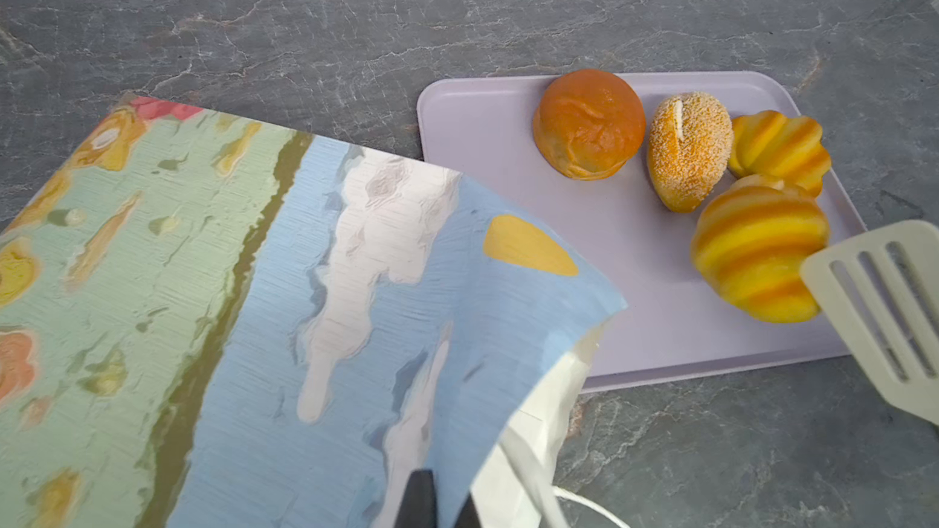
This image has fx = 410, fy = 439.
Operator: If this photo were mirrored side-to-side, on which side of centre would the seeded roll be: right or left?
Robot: Left
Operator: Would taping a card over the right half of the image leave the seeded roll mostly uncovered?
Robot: No
